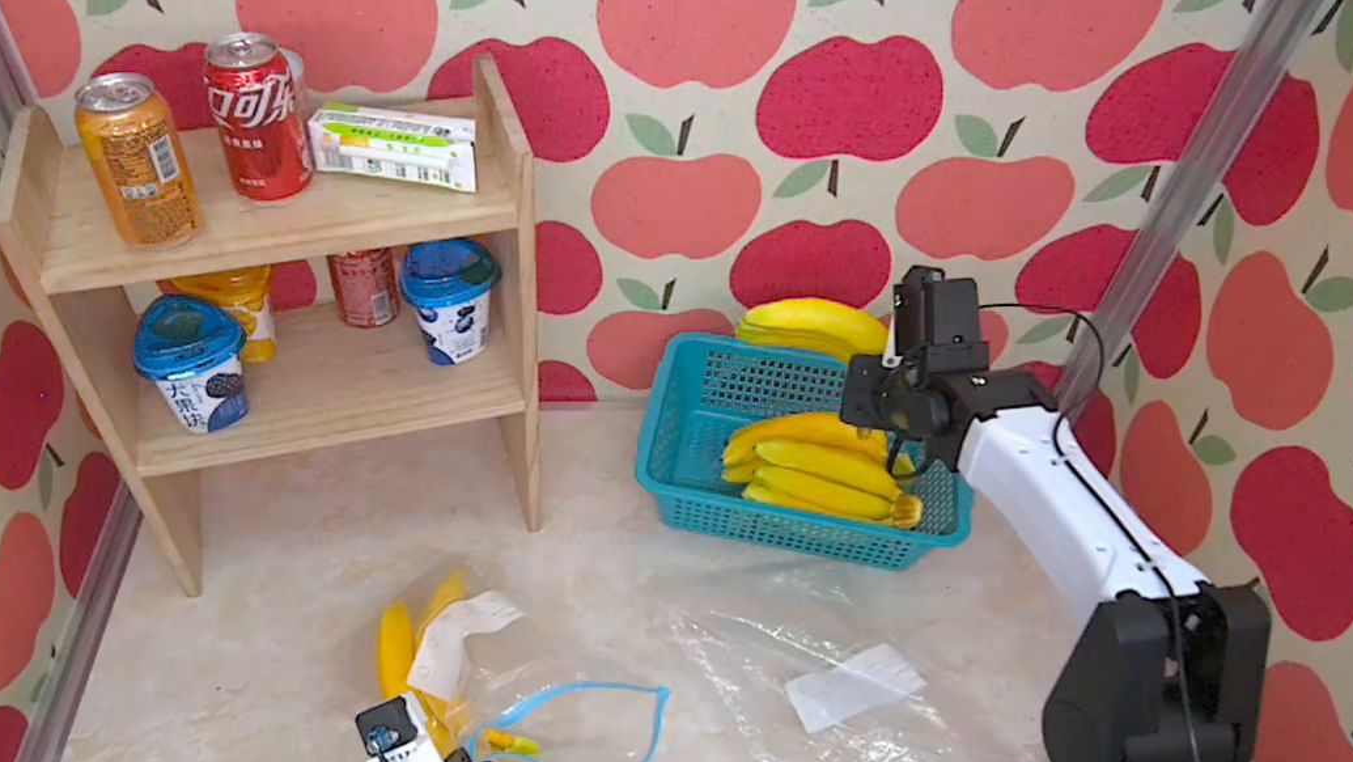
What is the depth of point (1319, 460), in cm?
85.3
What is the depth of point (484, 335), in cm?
97.7
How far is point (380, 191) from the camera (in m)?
0.798
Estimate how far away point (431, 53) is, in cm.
93.5
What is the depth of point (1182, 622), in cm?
54.5
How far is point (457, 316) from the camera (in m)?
0.924
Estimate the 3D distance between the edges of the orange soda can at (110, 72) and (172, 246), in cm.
12.4
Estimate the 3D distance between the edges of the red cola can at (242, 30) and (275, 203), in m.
0.127
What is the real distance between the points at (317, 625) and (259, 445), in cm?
22.1
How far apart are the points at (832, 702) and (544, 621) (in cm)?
31.1
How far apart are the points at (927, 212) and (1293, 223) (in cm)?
32.9
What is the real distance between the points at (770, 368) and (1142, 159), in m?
0.437
